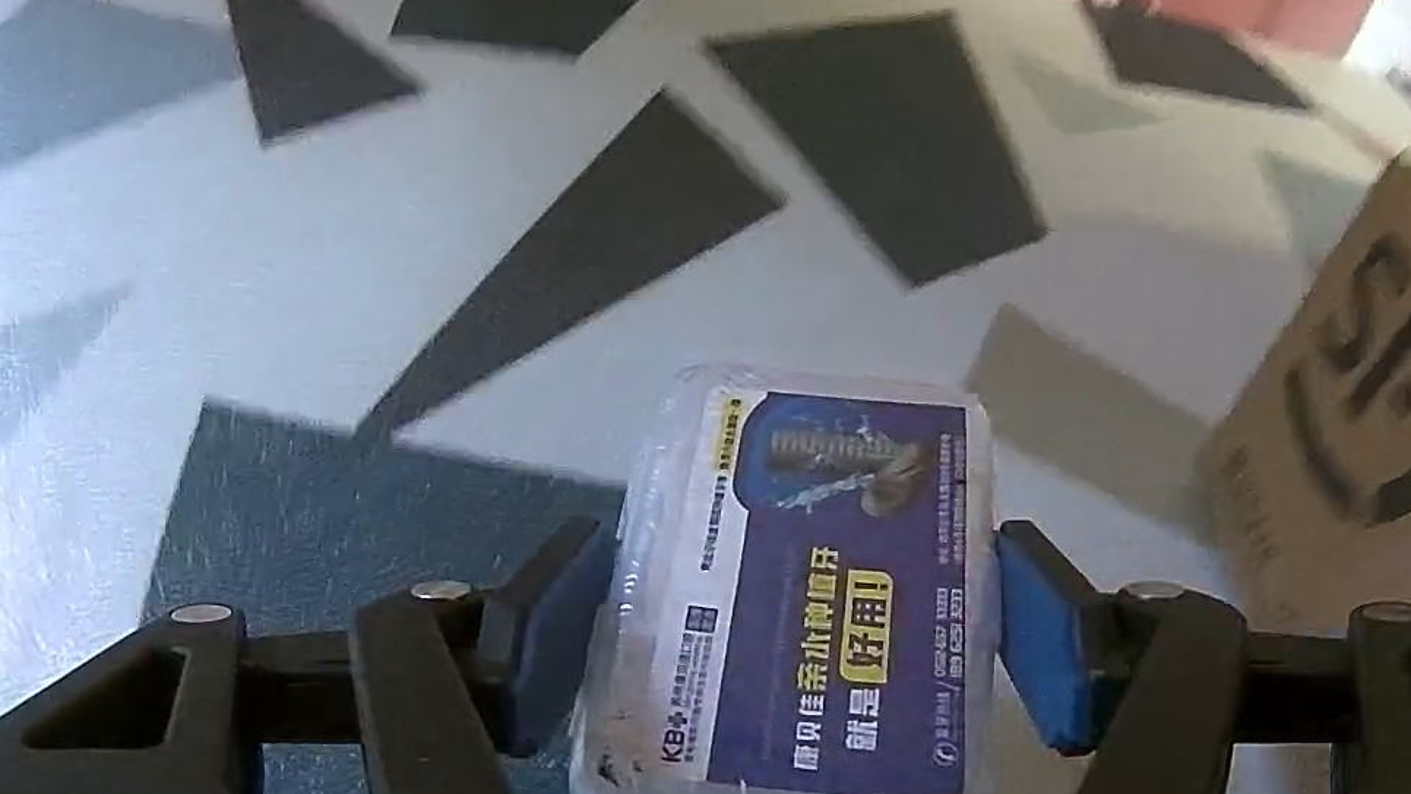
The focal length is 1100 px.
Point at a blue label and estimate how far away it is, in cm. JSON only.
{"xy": [842, 689], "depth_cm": 11.2}
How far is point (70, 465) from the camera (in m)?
0.186
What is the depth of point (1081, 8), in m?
0.440
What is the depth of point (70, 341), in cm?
20.7
